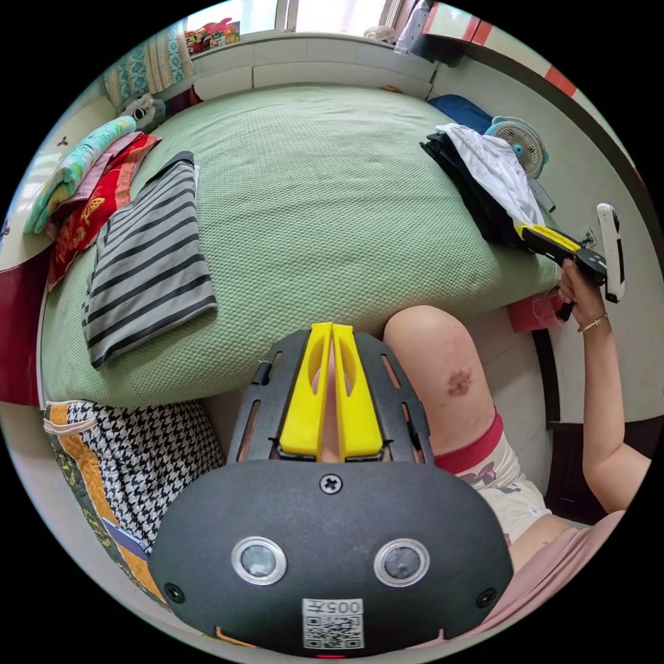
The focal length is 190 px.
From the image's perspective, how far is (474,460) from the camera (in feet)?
0.726

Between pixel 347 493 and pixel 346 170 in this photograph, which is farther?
pixel 346 170

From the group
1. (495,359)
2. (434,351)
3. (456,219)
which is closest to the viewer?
(434,351)

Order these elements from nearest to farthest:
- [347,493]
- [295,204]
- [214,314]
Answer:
[347,493], [214,314], [295,204]

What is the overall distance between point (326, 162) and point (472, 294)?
0.460 metres

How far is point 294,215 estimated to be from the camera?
0.322 metres

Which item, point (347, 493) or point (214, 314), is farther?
point (214, 314)

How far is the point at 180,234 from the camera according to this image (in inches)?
9.67

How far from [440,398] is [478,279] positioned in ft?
0.988

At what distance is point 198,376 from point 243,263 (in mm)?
209

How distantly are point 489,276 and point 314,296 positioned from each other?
406mm

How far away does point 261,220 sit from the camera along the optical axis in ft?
1.020

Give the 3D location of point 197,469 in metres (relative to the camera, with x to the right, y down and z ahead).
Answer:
(-0.442, 0.430, 0.439)

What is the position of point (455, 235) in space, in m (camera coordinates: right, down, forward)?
(0.273, -0.227, 0.351)

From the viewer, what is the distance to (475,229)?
36.3 centimetres

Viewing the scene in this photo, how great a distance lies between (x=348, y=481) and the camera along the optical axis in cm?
4.7

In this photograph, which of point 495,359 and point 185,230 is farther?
point 495,359

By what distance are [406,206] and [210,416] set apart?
3.271ft

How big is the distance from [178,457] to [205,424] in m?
0.210

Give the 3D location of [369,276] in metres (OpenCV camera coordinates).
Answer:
(0.061, -0.102, 0.317)

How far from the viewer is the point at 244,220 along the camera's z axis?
30.4 cm

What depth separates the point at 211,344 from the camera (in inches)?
10.86

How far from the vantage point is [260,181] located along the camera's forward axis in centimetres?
32.0
